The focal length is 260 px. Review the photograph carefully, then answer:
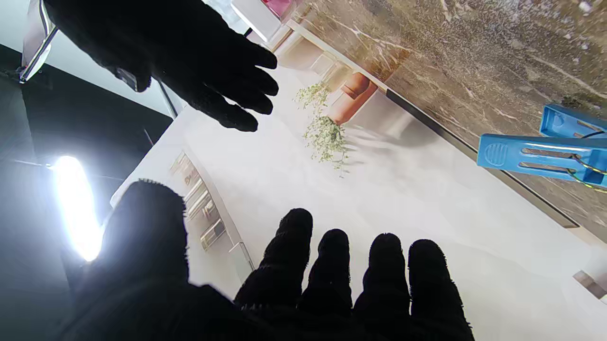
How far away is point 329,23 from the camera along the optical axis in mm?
518

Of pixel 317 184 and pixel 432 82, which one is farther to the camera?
pixel 317 184

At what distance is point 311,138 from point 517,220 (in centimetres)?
52.7

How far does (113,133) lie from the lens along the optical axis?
3.211 meters

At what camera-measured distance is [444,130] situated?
538mm

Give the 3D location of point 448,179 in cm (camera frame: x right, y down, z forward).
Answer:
(31.4, 1.1, 57.3)

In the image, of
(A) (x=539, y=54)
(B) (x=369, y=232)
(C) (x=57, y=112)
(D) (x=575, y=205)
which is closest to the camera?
(A) (x=539, y=54)

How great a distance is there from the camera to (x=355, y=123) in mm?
728

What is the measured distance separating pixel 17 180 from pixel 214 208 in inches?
90.77

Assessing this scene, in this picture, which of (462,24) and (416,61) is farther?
(416,61)

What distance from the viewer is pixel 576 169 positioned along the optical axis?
0.175 meters

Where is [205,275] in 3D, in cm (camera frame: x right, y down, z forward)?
(-31.9, 31.6, 80.7)

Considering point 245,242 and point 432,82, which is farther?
point 245,242

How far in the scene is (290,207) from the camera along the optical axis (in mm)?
750

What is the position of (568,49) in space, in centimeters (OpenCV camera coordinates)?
(18.1, -8.7, 17.6)

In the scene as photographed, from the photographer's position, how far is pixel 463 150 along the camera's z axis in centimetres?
56.0

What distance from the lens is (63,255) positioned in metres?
1.996

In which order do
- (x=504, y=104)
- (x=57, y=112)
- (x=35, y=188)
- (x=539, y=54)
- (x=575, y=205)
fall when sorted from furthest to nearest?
(x=57, y=112), (x=35, y=188), (x=575, y=205), (x=504, y=104), (x=539, y=54)

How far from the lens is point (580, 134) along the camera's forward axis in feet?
0.690

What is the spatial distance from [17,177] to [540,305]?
3178mm

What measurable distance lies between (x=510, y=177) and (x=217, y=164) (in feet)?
2.778

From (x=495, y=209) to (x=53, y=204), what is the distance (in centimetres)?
298.9

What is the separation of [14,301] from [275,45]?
2322 mm
